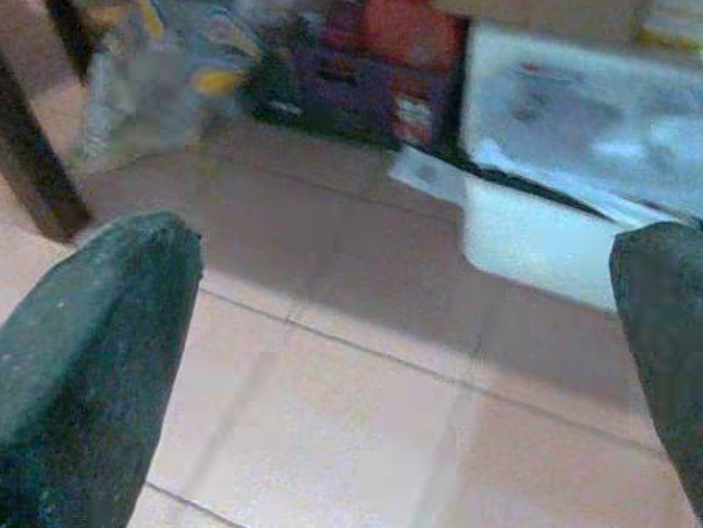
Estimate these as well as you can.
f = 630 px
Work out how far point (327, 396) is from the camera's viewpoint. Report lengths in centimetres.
The camera is 85.9 centimetres from point (327, 396).
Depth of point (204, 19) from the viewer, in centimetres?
102.1 centimetres.
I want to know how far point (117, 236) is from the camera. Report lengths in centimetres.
Close to 8.6 centimetres.
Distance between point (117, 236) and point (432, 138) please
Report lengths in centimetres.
Estimated: 105.0 centimetres.
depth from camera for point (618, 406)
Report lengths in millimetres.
The depth is 817 millimetres.
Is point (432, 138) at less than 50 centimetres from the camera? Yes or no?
no
